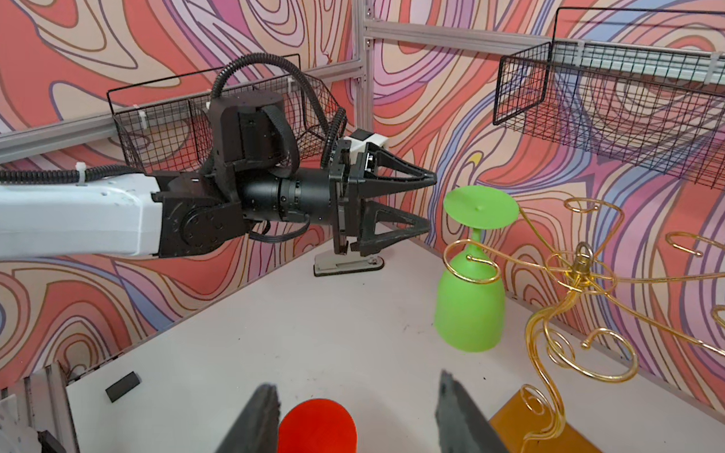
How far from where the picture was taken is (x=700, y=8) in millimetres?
473

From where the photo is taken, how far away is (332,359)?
27.05 inches

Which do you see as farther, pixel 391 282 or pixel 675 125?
pixel 391 282

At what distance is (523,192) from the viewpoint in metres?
0.743

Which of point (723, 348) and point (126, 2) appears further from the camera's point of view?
point (723, 348)

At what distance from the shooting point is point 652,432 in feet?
1.931

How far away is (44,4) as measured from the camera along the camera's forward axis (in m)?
0.485

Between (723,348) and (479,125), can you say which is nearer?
(723,348)

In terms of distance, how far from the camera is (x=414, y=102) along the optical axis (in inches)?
33.47

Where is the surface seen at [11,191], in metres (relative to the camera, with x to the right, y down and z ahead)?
(-0.255, -0.025, 0.270)

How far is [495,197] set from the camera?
1.373 feet

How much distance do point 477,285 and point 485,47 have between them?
435mm

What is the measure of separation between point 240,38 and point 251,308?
0.493 m

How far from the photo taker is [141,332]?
0.784 m

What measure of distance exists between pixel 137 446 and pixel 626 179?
81.8 cm

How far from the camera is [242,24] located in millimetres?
675

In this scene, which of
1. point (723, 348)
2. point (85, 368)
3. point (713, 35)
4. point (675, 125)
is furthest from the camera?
point (85, 368)

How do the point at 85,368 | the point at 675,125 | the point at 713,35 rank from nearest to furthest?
1. the point at 713,35
2. the point at 675,125
3. the point at 85,368

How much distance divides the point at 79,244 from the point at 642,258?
0.748 metres

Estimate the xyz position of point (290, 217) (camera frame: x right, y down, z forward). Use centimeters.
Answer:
(-7.3, -1.0, 38.2)

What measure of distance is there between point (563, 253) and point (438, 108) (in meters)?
0.360

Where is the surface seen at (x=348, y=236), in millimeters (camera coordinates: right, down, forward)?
(-16, 8, 393)

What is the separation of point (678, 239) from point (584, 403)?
0.268 meters
